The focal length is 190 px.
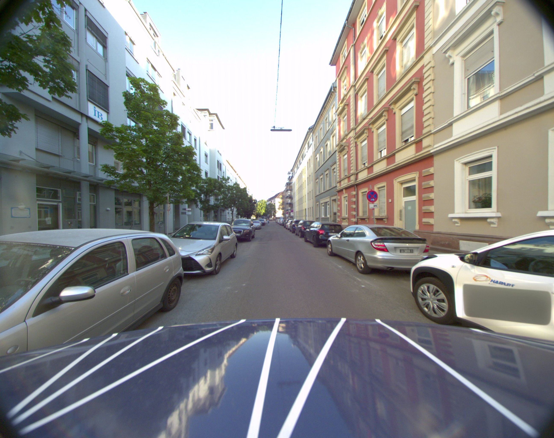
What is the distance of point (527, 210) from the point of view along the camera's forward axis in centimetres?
516

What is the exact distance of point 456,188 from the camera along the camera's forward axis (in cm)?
708

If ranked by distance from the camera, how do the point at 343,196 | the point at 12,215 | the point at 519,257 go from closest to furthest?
the point at 519,257, the point at 12,215, the point at 343,196

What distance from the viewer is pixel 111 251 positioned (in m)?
2.43

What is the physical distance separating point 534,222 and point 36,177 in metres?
17.4

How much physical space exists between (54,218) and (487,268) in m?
17.4

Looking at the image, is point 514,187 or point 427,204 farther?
point 427,204

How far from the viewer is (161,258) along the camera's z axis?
10.6ft

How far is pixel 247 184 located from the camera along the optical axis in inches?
3005

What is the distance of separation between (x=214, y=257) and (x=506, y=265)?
5491 mm

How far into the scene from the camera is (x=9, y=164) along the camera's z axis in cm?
660

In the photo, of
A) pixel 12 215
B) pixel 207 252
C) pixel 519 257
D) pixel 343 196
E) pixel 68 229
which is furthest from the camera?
pixel 343 196

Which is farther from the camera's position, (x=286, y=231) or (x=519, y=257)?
(x=286, y=231)

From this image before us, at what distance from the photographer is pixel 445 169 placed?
7.54 meters

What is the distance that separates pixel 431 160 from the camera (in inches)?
324

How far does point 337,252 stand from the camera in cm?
724

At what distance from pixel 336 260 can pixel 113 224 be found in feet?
44.1

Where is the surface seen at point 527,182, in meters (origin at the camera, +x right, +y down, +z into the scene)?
(6.59, -1.01, 5.15)

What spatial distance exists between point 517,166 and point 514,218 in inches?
55.3

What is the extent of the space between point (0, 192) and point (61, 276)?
9829mm

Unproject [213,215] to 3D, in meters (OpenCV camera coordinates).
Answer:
(-10.96, -1.00, 33.09)

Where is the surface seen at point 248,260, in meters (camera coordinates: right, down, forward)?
(-1.24, 1.64, 8.07)
